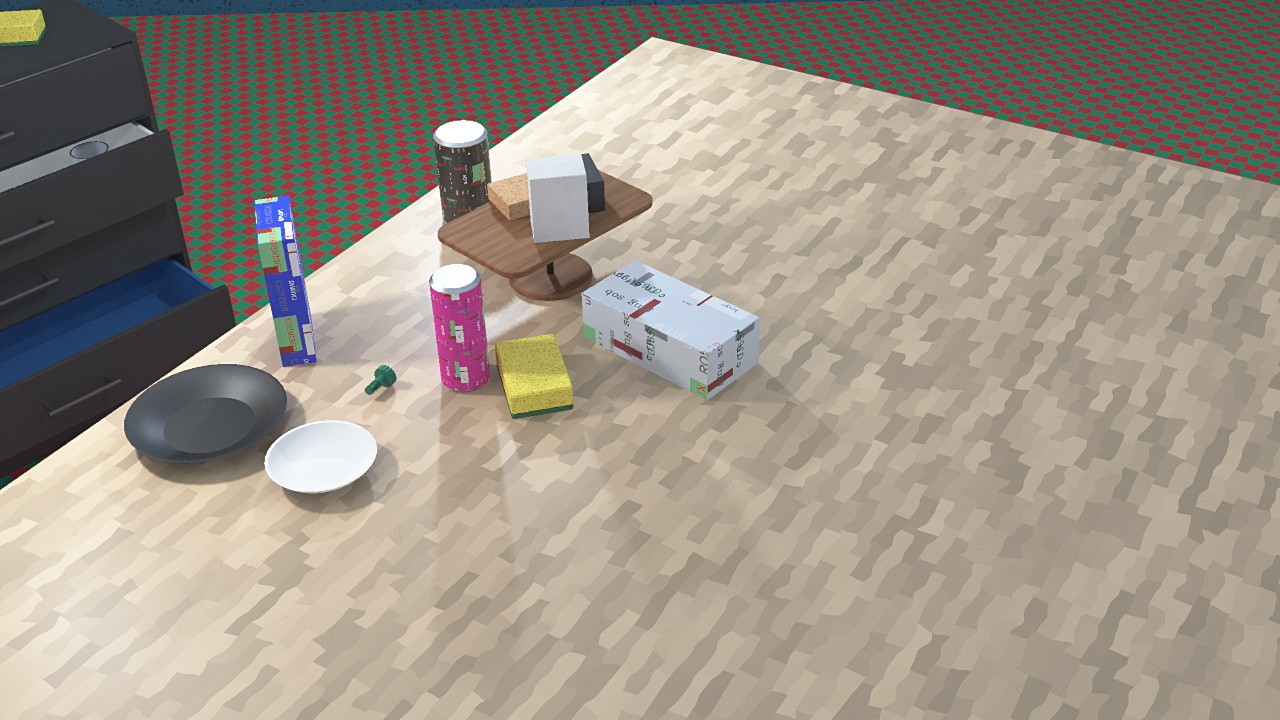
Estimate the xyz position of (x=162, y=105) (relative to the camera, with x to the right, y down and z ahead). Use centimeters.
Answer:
(-130.4, -69.5, 403.0)

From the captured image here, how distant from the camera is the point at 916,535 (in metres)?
1.391

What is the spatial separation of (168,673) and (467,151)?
30.03 inches

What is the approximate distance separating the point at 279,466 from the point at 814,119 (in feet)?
3.166

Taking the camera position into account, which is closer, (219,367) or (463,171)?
(219,367)

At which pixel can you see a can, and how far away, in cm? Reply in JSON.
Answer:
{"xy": [462, 167], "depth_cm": 180.1}

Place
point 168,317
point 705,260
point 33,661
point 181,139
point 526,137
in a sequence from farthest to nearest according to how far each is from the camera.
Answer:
point 181,139, point 168,317, point 526,137, point 705,260, point 33,661

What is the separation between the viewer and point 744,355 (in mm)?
1586

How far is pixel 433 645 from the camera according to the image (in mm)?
1291

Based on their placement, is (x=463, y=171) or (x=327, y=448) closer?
(x=327, y=448)

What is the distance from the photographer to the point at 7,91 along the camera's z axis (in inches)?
96.99

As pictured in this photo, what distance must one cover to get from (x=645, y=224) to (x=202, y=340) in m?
1.239

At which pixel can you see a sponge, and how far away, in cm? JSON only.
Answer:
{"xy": [534, 376], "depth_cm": 155.4}

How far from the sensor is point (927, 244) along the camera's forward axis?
1.807 m

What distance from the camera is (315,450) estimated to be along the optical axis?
4.935ft

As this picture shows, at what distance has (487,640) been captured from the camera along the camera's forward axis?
1.295 meters

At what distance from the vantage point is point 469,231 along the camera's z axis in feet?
5.523

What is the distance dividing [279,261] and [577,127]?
64.0 cm

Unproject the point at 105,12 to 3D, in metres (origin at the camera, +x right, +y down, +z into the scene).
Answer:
(-1.638, -1.065, 4.524)
